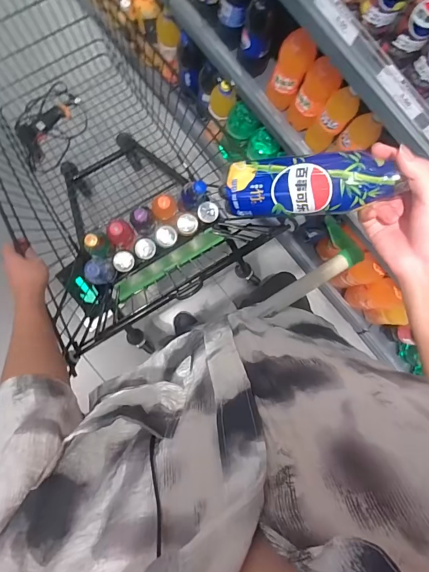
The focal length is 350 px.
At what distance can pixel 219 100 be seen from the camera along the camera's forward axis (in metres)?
1.132

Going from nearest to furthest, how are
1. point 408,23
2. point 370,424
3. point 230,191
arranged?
point 370,424
point 230,191
point 408,23

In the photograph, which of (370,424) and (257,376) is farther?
(257,376)

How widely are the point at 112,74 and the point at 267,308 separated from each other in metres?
0.878

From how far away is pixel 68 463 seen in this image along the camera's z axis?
31.0 cm

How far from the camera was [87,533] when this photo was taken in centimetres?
23.0

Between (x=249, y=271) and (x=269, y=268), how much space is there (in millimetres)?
131

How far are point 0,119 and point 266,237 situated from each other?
81.6 centimetres

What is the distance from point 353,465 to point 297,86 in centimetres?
88.9

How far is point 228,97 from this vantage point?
1.105 metres

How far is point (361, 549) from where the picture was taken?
0.144 meters

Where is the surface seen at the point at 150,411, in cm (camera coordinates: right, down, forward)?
(-5.7, 11.3, 31.4)

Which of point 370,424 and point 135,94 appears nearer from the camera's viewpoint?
point 370,424

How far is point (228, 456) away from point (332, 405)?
0.084 meters

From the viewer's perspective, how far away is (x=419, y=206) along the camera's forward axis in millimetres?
328

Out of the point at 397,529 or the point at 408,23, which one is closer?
the point at 397,529

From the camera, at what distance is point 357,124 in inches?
32.48

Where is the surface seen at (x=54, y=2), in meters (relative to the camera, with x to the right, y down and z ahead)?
(-0.366, -0.650, 0.804)

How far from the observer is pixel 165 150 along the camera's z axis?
1.045m

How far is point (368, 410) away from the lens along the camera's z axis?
239mm

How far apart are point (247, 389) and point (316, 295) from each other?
1.339 m

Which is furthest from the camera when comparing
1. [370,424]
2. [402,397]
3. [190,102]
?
[190,102]

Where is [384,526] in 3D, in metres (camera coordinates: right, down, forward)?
(0.086, 0.122, 0.178)
